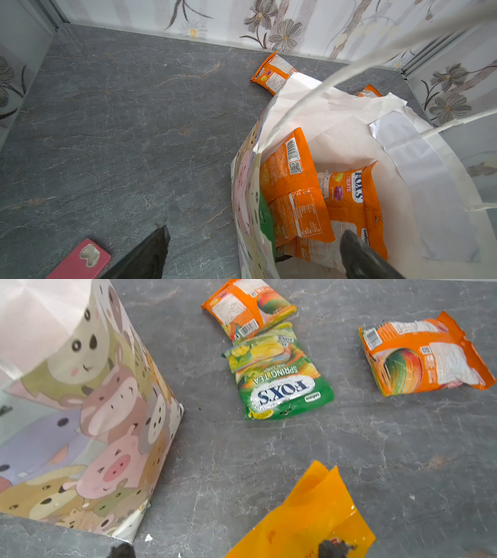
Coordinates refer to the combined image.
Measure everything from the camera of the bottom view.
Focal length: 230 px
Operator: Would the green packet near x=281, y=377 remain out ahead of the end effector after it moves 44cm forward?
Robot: nope
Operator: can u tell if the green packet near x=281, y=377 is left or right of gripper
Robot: right
